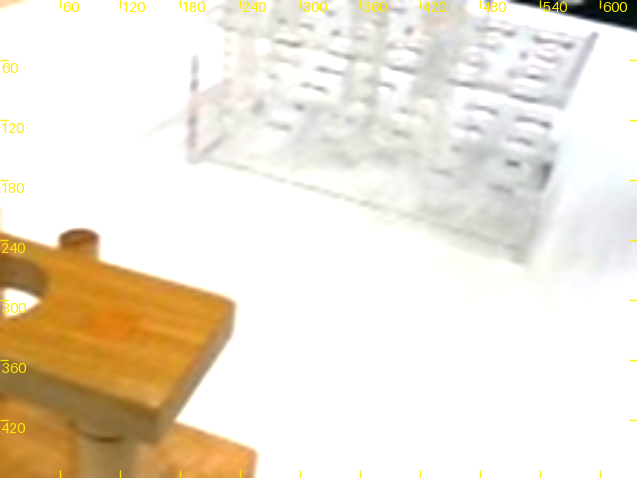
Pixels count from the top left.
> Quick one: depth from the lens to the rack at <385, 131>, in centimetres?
The rack at <385, 131> appears at a camera distance of 34.7 cm.
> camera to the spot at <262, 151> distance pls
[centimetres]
The scene depth at the spot at <262, 151> is 37.6 cm.
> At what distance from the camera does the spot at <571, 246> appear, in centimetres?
From the viewpoint of this photo, the spot at <571, 246> is 36.4 cm away.
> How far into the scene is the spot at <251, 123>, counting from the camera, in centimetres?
The spot at <251, 123> is at a depth of 37.2 cm.
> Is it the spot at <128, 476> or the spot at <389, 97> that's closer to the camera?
Looking at the spot at <128, 476> and the spot at <389, 97>, what sits nearer the lens is the spot at <128, 476>.
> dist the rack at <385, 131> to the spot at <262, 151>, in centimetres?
The direct distance between the rack at <385, 131> and the spot at <262, 151> works out to 5.9 cm.
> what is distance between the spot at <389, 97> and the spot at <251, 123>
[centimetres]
The 3D distance between the spot at <389, 97> and the spot at <251, 123> comes to 6.6 cm.
